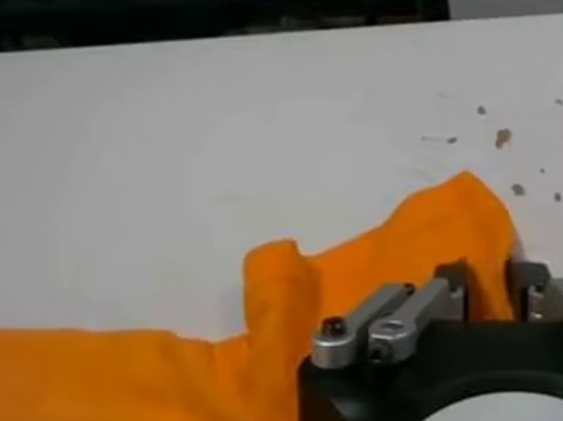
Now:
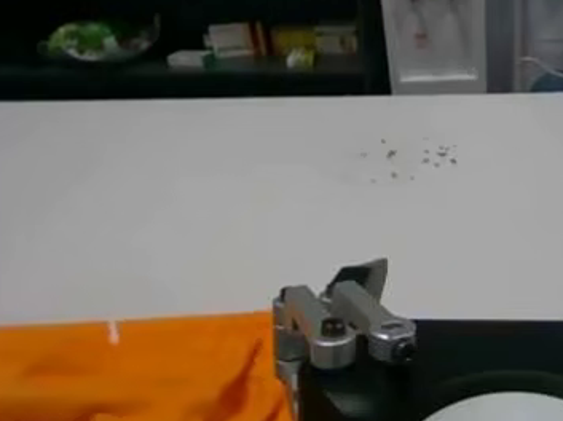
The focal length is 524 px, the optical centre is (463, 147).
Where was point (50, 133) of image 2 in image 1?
out of view
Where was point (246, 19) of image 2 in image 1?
out of view
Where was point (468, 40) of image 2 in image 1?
out of view
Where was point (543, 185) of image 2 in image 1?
out of view
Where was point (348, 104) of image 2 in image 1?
[410, 39]
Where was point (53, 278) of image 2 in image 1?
out of view
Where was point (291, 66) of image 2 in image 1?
out of view
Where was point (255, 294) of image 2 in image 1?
out of view
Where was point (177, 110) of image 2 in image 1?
[144, 63]
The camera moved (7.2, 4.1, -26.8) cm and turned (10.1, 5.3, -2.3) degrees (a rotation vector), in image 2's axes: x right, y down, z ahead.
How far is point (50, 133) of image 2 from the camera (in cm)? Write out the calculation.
Match in image 1: out of view, so can't triangulate
Estimated depth ≈ 63.6 cm
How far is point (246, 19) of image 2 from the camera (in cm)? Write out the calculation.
Match in image 1: out of view, so can't triangulate
Estimated depth ≈ 187.8 cm
